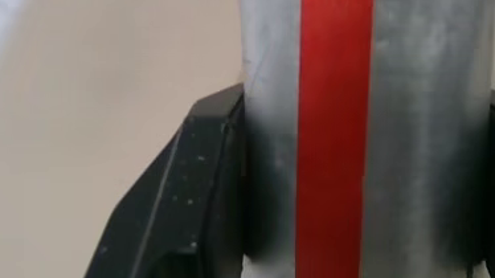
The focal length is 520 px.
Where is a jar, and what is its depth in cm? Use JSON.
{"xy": [365, 29], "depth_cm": 6.6}
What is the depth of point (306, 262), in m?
0.075
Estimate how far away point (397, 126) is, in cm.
6.9
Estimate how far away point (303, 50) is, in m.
0.069
